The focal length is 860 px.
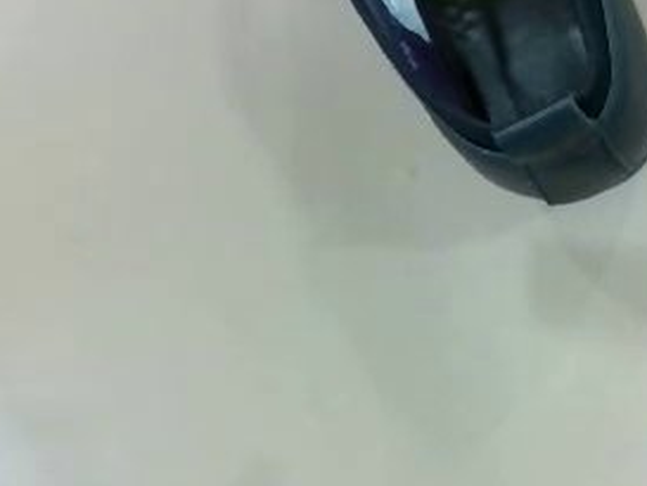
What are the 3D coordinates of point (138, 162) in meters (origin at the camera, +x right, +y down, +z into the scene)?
(-0.087, -0.038, 0.396)

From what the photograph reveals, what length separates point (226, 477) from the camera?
390 millimetres

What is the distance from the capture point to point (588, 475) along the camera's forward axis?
0.32 metres

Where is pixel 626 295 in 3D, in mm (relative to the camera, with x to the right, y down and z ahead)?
(113, 19, 307)

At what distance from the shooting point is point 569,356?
1.044ft

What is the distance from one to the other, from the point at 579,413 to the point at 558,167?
0.12 metres

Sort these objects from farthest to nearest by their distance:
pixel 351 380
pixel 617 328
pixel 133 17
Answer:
pixel 133 17 > pixel 351 380 > pixel 617 328

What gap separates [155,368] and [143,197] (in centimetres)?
8.1

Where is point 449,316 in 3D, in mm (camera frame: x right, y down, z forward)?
(50, 29, 338)

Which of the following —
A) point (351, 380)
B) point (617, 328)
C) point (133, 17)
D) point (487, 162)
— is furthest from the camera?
point (133, 17)

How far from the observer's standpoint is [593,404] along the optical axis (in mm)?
316

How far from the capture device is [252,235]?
1.223 feet

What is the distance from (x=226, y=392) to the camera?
385 millimetres

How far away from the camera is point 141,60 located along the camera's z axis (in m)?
0.39

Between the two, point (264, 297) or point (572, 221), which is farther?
point (264, 297)

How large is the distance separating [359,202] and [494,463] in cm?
11.9

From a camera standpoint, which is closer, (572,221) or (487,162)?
(487,162)

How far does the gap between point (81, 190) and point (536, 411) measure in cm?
23.8

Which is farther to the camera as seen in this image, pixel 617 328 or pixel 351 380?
pixel 351 380

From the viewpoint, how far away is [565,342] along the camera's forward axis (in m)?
0.32

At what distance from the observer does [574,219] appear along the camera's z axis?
31.3 centimetres

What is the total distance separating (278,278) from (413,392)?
7.6 cm

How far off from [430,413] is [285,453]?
0.07 meters
